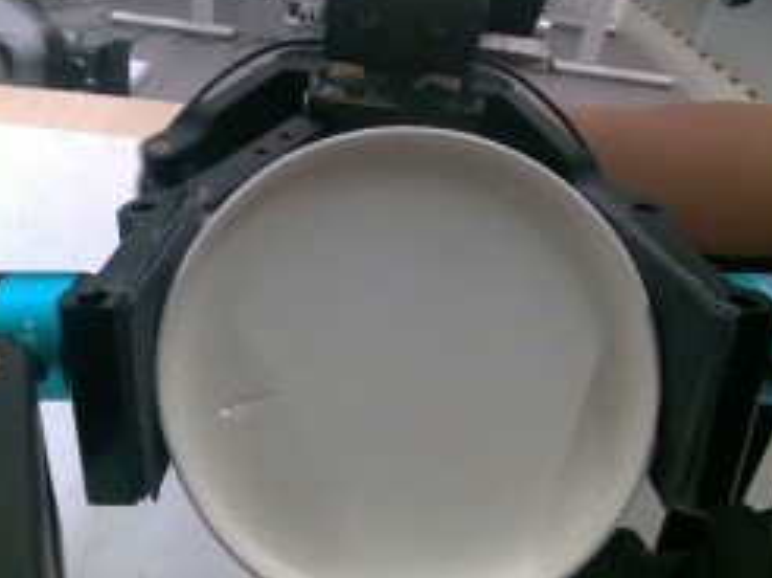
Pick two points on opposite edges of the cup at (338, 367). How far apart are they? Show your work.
Real span ≈ 6.0 cm
Endpoints: (161, 367), (657, 367)
Apparent span = 657 - 161 = 496 px
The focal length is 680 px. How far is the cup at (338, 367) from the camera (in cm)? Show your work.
Depth = focal length · real span / apparent span = 680 · 6.0 / 496 = 8.2 cm
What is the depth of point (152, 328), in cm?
8.2
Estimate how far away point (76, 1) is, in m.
2.83
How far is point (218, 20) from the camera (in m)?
2.79
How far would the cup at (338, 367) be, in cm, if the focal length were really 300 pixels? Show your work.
Depth = focal length · real span / apparent span = 300 · 6.0 / 496 = 3.6 cm
